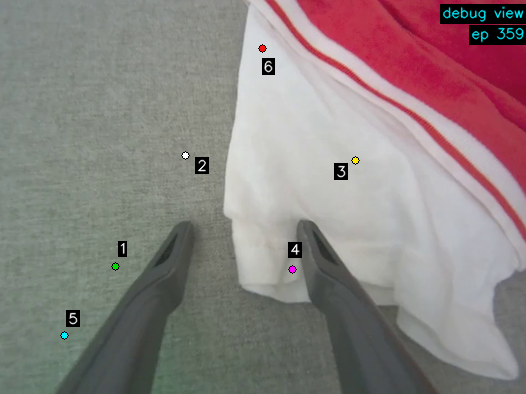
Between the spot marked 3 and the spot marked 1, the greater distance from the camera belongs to the spot marked 3.
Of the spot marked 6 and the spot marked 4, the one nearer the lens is the spot marked 4.
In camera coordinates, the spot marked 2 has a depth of 4.3 inches.
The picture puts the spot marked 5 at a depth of 3.3 inches.
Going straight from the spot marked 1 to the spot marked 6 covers 4.4 inches.
